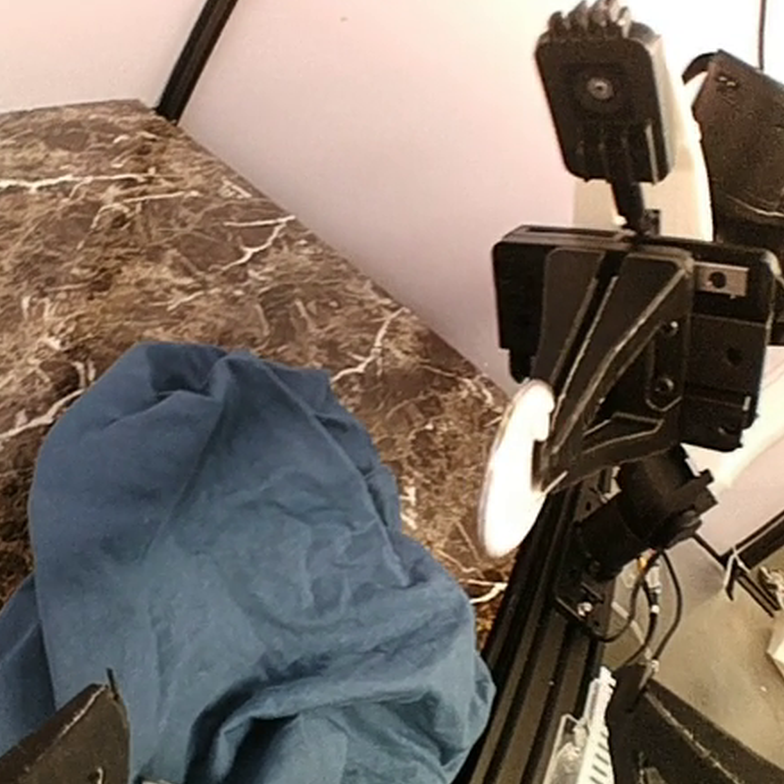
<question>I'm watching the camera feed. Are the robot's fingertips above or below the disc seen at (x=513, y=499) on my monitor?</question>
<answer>below</answer>
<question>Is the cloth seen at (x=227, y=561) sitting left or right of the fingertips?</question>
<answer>left</answer>
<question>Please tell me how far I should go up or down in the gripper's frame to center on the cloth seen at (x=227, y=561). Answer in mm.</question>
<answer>down: 131 millimeters</answer>
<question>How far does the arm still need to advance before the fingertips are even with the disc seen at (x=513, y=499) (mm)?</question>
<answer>54 millimeters</answer>
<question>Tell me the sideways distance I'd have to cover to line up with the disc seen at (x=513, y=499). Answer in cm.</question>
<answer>right: 3.7 centimeters</answer>
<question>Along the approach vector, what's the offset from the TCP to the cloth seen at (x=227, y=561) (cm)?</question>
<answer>20.6 centimeters</answer>
